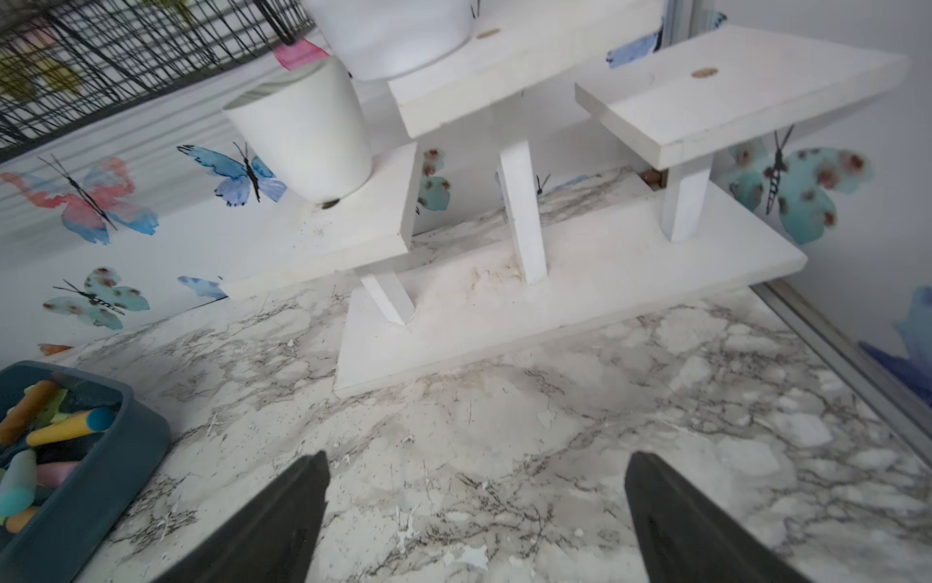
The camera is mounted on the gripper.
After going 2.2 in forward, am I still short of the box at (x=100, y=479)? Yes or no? yes
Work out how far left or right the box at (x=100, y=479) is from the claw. left by 13.6 in
